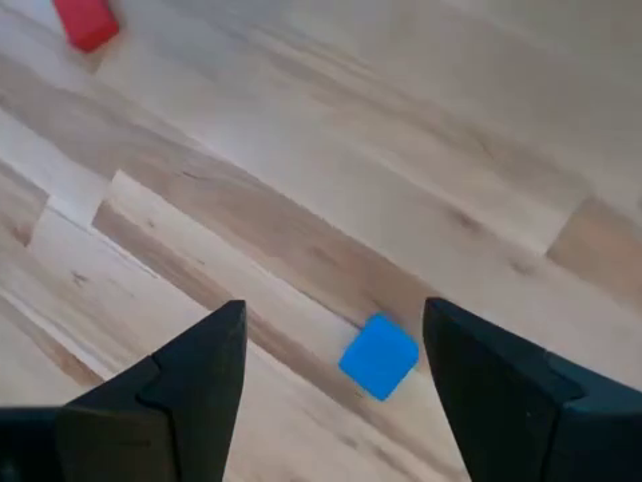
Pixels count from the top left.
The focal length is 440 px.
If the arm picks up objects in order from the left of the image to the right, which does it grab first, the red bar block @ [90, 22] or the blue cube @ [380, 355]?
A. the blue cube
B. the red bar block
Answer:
B. the red bar block
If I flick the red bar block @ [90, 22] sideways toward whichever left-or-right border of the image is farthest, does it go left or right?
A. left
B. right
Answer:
B. right
